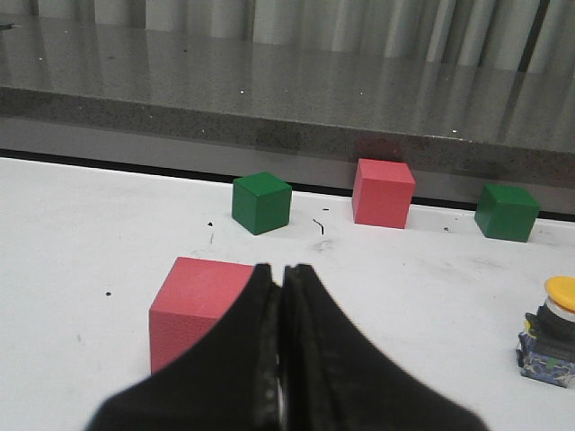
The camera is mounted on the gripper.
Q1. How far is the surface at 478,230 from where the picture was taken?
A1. Maybe 534 millimeters.

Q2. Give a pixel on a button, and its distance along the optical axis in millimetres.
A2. 550,331, 320 millimeters

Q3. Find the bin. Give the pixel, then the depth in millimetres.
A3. The camera can't see the bin from here.

